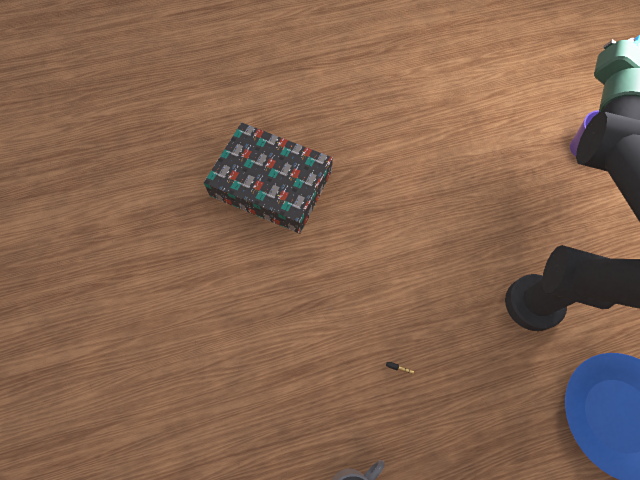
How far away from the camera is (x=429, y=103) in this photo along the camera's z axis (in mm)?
1039

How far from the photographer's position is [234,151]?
0.916 m

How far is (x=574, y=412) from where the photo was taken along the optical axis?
771 mm

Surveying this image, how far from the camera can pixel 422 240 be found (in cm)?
90.7

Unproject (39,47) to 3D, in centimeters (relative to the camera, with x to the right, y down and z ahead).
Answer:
(-69.0, -47.4, 109.4)

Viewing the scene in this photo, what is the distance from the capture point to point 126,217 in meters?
0.921

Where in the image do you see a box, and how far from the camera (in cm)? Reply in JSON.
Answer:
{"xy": [269, 177], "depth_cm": 89.3}

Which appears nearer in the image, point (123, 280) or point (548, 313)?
point (548, 313)

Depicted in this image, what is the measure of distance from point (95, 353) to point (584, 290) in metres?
0.822

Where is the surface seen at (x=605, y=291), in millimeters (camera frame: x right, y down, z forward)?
(370, 67, 576)

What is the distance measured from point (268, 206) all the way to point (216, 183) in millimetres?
117

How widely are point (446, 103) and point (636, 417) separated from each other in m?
0.729

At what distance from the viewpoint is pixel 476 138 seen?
100.3 centimetres

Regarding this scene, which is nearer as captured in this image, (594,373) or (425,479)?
(425,479)

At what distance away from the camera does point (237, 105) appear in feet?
3.386

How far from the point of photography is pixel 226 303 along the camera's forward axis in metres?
0.854

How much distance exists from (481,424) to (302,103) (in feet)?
2.501

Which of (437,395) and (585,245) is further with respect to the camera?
(585,245)
